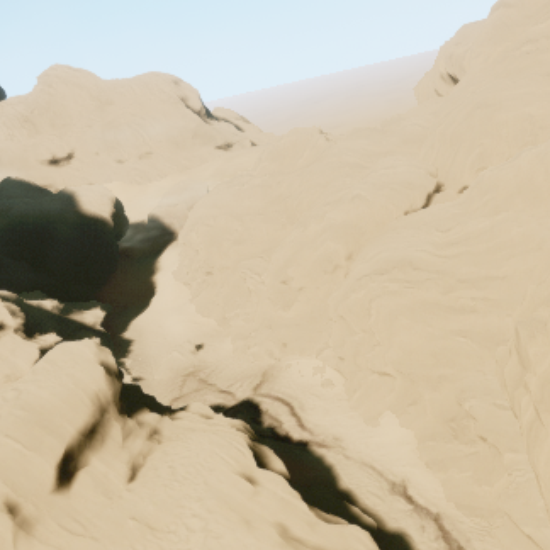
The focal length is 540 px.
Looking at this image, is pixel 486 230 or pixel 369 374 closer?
pixel 486 230

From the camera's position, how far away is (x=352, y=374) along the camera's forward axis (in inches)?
1499

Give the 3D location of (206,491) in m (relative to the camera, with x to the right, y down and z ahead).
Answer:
(-3.02, 9.34, 24.15)

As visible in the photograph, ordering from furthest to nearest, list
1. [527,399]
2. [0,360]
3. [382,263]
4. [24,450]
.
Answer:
[0,360], [382,263], [24,450], [527,399]

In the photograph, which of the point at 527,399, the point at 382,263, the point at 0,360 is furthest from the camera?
the point at 0,360

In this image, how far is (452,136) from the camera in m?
41.0

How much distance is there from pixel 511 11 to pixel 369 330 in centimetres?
2896

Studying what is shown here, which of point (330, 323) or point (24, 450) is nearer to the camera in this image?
point (24, 450)

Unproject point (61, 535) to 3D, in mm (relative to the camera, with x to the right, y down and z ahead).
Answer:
(-8700, 10533, 22535)

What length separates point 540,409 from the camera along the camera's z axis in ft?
42.5

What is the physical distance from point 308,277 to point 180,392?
46.0 ft

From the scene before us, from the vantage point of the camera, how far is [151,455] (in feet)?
89.0

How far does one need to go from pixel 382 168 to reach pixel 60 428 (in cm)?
2984

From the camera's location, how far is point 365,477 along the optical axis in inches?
1250

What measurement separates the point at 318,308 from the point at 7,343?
2451 centimetres

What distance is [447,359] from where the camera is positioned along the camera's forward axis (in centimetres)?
3075

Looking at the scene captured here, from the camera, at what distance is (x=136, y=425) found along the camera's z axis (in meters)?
28.3

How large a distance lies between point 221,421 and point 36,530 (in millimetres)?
10748

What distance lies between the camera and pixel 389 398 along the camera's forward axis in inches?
1374

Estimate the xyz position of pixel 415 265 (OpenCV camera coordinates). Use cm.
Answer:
(857, -68, 3359)

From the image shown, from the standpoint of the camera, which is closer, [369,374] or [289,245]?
[369,374]

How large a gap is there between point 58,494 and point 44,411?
3981 mm

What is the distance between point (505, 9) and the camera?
43255 millimetres
